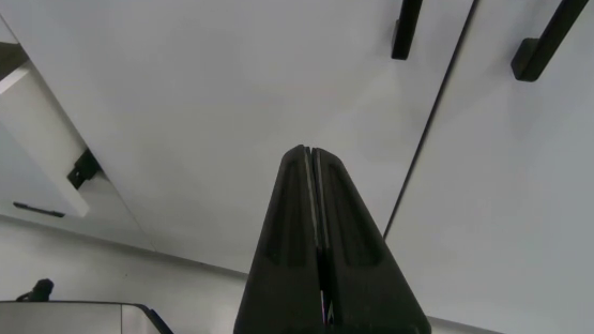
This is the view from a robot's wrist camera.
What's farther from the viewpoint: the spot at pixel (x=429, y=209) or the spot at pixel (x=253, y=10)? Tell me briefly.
It's the spot at pixel (x=429, y=209).
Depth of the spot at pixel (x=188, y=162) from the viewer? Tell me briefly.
40.5 centimeters or so.
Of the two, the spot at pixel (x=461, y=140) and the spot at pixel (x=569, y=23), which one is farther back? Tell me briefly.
The more distant is the spot at pixel (x=461, y=140).
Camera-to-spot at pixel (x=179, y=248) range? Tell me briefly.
The spot at pixel (x=179, y=248) sits about 62.6 centimeters away.
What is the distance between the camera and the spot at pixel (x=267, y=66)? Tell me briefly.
Approximately 28.2 centimeters.
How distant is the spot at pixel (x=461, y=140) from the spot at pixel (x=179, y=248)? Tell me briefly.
Straight line: 50.9 centimeters.
